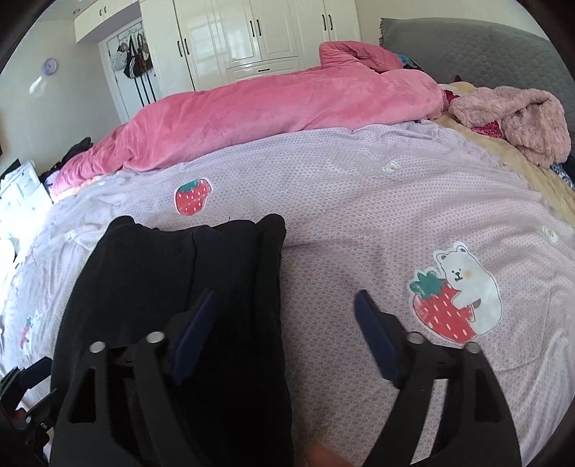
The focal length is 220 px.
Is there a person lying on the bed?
No, nobody is lying on the bed.

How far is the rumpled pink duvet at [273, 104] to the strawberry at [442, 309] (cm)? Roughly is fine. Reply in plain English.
37 cm

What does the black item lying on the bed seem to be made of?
It seems to be made of soft fabric.

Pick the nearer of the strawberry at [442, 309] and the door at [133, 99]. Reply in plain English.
That's the strawberry.

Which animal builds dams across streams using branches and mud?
The beaver

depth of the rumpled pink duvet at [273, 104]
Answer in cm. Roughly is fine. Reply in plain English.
I'd estimate 33 cm.

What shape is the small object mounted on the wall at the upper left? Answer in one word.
Round

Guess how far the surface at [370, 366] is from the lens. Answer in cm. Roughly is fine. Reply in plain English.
About 11 cm from the camera.

